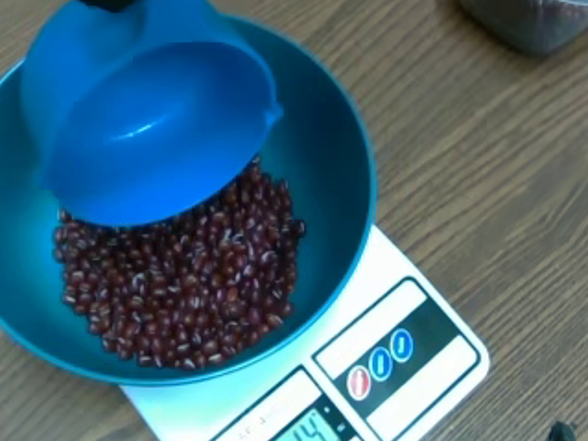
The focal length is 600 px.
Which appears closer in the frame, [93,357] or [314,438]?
[93,357]

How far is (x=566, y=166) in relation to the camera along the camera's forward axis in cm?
37.0

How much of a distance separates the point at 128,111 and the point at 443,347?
0.189 meters

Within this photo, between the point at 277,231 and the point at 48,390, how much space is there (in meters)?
0.141

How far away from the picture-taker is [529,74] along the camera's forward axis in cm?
39.9

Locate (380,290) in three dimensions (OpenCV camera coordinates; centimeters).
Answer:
(4.3, 3.6, 30.4)

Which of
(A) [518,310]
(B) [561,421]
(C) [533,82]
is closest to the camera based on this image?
(B) [561,421]

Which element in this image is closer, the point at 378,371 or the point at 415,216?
the point at 378,371

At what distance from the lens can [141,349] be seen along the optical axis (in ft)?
0.824

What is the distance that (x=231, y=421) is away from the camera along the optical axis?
27.1cm

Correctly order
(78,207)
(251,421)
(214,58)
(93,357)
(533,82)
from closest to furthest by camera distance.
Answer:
(214,58), (78,207), (93,357), (251,421), (533,82)

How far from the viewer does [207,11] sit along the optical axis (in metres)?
0.170

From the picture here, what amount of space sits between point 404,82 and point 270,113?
7.85 inches

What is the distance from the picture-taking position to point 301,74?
0.271 metres

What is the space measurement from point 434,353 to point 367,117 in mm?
153

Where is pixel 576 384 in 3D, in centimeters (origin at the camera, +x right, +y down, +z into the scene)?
(14.5, 8.5, 31.3)

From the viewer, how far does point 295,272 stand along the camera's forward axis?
0.281 metres

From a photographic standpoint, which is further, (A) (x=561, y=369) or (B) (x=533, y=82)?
(B) (x=533, y=82)

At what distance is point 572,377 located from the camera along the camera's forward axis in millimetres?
314

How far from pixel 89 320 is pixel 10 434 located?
7.8 cm

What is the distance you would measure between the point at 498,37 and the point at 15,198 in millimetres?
318

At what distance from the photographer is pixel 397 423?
283mm

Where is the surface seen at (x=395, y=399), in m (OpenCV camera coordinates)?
(0.048, 0.086, 0.286)
